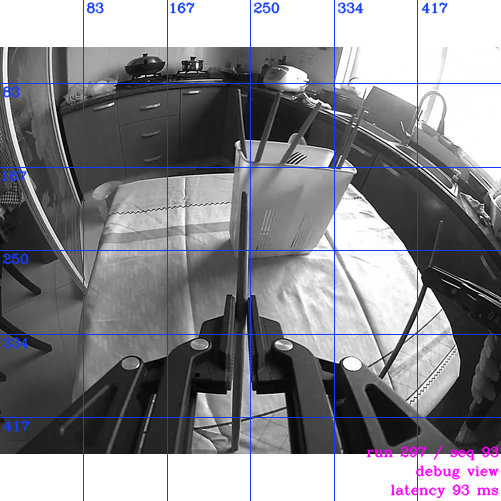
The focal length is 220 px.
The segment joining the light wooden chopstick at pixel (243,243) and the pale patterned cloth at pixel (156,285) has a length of 18.4 centimetres.
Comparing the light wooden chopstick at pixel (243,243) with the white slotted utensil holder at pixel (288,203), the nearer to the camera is the light wooden chopstick.
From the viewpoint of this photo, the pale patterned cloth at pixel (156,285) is 26.8 centimetres away.
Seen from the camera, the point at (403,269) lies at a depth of 36.3 centimetres.
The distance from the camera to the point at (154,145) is 142.3 centimetres.
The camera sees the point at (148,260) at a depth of 29.1 centimetres.
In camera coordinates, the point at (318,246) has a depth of 36.2 centimetres.
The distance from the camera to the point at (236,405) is 11.0 centimetres.
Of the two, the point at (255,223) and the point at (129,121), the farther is the point at (129,121).
